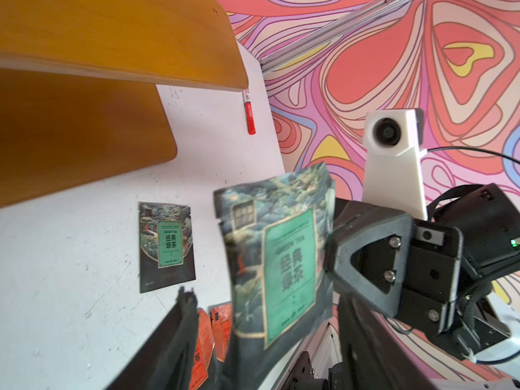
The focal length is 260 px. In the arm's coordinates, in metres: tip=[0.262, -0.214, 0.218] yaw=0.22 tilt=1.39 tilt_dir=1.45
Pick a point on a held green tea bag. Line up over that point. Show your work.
Held green tea bag: pixel (280, 265)
Where the gripper would land: (252, 309)
Offset right in the picture ≈ 0.005 m
Offset up in the picture ≈ 0.015 m
Picture right, in the arm's axes = (cos(yaw), sin(yaw)) = (cos(0.22), sin(0.22)) = (0.976, 0.218)
Picture up, in the arm's axes = (-sin(yaw), cos(yaw)) = (-0.218, 0.976)
Move = offset right · picture right + offset up · picture up = 0.005 · (0.976, 0.218) + 0.015 · (-0.218, 0.976) = (0.002, 0.016) m
Goal = tip + move = (0.262, -0.214) + (0.002, 0.016) = (0.264, -0.198) m
Length of the move = √(0.002² + 0.016²) = 0.016 m
Already lined up (within 0.02 m)? 0.016 < 0.02, so yes
